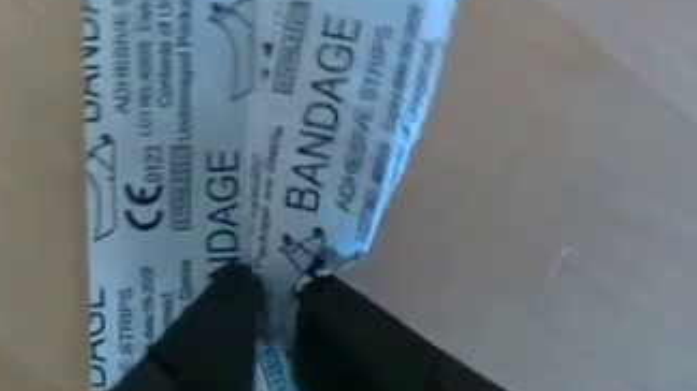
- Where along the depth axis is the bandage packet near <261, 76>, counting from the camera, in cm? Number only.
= 9.1
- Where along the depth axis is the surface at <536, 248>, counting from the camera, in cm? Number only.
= 10.9
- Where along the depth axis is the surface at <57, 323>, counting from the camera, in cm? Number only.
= 9.9
